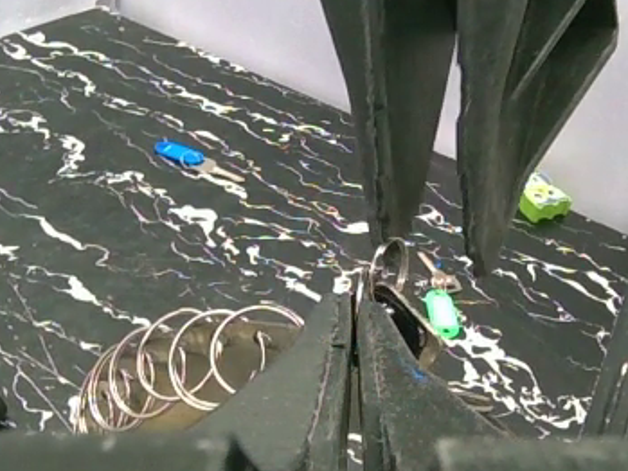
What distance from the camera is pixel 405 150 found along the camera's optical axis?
164 mm

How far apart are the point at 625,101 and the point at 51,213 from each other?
53.4 cm

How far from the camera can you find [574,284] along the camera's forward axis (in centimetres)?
61.9

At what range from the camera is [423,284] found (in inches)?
23.02

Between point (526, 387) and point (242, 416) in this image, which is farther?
point (526, 387)

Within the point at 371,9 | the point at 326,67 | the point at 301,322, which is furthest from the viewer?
the point at 326,67

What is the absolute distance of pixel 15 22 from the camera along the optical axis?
0.817m

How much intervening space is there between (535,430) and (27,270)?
0.382 m

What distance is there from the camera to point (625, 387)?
20.96 inches

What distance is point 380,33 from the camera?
0.501ft

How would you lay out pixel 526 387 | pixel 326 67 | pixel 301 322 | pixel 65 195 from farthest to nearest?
pixel 326 67
pixel 65 195
pixel 526 387
pixel 301 322

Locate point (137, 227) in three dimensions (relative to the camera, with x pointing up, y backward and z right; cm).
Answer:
(0.7, -58.5, -14.3)

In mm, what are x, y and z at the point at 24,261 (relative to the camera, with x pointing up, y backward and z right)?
(-19, -535, -213)

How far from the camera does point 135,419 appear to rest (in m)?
0.425

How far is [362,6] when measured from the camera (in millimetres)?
152

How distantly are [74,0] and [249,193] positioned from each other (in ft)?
1.359

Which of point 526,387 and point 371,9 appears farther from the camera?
point 526,387

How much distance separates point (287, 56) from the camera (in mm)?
846

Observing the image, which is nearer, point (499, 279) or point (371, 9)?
point (371, 9)

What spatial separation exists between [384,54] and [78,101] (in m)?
0.624

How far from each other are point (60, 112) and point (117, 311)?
0.277m

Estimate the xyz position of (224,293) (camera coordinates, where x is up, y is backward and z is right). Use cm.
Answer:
(-4.4, -54.1, -6.7)

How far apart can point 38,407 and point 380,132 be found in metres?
0.361
